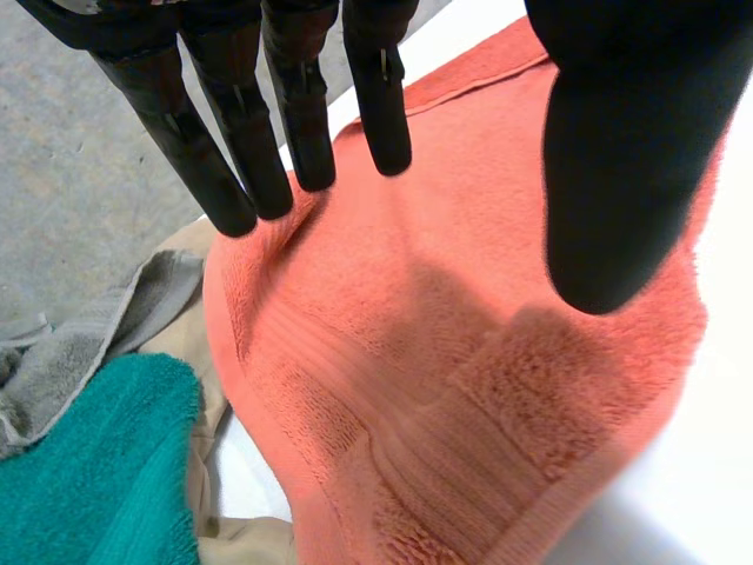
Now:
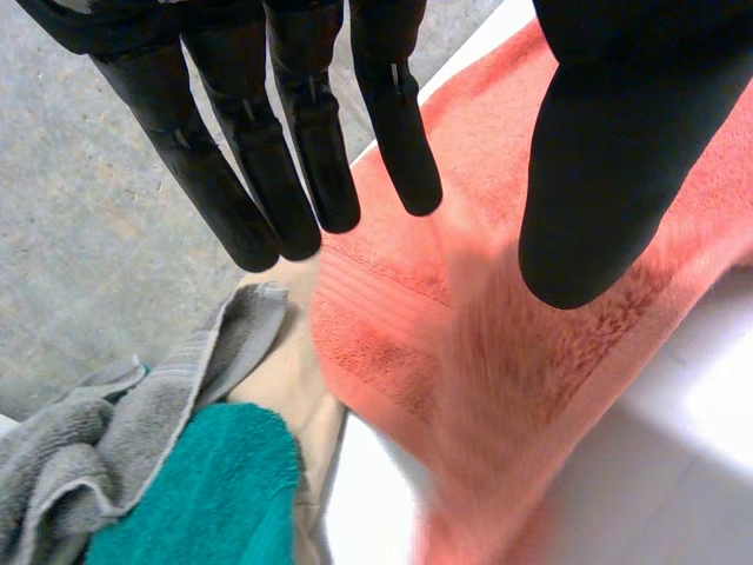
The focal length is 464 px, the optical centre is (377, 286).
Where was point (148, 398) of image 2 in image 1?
[60, 346]
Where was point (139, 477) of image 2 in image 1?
[47, 414]
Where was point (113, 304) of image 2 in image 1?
[20, 261]
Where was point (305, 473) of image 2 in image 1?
[203, 412]
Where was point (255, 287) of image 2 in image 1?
[173, 253]
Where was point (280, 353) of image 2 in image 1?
[191, 314]
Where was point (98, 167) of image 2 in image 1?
[13, 119]
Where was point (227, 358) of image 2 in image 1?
[140, 315]
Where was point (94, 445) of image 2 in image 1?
[1, 387]
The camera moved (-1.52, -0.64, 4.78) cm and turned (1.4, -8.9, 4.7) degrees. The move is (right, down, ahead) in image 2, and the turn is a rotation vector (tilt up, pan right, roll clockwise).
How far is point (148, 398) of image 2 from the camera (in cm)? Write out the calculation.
Same point in image 1: (60, 346)
Lens distortion: small
Corrected for the turn = (60, 346) rotated by (-1.4, 8.9, -4.7) degrees = (161, 373)
Parallax in y = 373 − 398 = -25 px
Pixels from centre = 373 − 286 = 87 px
Depth = (focal length × move down − pixels from centre × move ahead) / parallax = (464 × (-0.64) − 87 × 4.78) / (-25) = (-296.96 − 415.86) / (-25) = -712.82 / (-25) = 28.5 cm
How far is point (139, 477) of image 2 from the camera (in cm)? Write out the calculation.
Same point in image 1: (47, 414)
Lens distortion: small
Corrected for the turn = (47, 414) rotated by (-1.4, 8.9, -4.7) degrees = (154, 436)
Parallax in y = 436 − 477 = -41 px
Pixels from centre = 436 − 286 = 150 px
Depth = (focal length × move down − pixels from centre × move ahead) / parallax = (464 × (-0.64) − 150 × 4.78) / (-41) = (-296.96 − 717) / (-41) = -1013.96 / (-41) = 24.7 cm
